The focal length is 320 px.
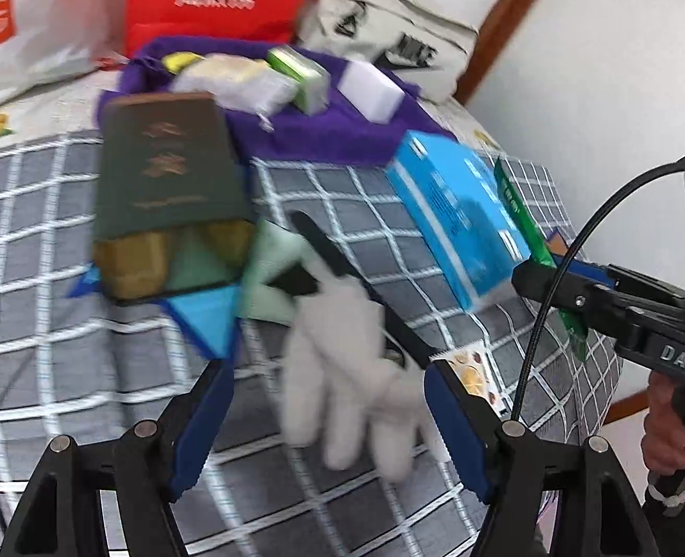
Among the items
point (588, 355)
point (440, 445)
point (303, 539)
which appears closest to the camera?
point (303, 539)

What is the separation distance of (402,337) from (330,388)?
69mm

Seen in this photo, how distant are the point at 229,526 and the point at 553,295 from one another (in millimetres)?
190

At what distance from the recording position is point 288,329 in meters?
0.181

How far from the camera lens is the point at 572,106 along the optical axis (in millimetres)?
482

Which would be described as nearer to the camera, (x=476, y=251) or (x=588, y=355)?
(x=476, y=251)

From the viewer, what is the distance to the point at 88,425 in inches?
4.10

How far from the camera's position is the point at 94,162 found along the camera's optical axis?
0.572ft

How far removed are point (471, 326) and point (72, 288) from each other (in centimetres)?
27.5

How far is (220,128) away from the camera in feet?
0.534

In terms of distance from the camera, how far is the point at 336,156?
27.1cm

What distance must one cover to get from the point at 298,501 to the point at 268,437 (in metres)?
0.038

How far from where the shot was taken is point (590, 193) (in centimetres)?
51.0

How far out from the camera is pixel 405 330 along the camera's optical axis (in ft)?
0.679

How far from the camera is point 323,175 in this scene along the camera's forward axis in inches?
10.47

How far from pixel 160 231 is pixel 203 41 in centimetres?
32.9

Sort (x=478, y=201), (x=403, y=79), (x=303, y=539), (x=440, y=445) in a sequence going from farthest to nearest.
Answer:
(x=403, y=79) > (x=478, y=201) > (x=440, y=445) > (x=303, y=539)

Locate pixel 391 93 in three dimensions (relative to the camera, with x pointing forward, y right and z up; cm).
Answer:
(32.3, 5.8, 21.2)

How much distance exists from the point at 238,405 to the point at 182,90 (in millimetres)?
259

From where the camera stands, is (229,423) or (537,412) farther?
(537,412)

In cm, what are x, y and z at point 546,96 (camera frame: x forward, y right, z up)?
(52.7, 46.0, 40.4)

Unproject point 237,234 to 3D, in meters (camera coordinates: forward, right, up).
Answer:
(0.145, -0.049, 0.021)
